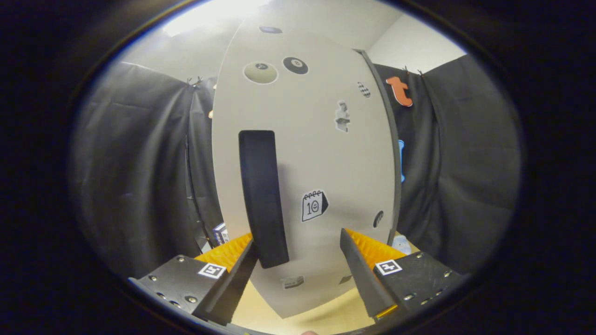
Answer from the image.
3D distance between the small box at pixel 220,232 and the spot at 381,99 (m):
0.796
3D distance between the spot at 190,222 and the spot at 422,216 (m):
1.661
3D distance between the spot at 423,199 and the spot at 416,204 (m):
0.077
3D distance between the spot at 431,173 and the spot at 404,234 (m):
0.553
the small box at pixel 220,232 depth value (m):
0.558
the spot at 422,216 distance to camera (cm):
85.4
